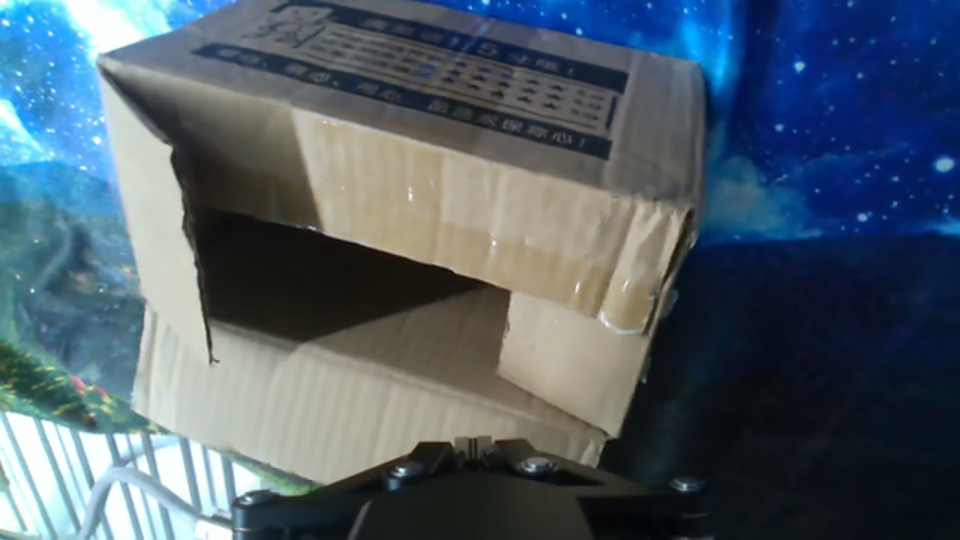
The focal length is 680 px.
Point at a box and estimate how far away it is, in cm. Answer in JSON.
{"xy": [455, 137], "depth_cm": 22.2}
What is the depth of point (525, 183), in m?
0.215
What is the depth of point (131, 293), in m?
0.502
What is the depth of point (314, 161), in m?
0.234
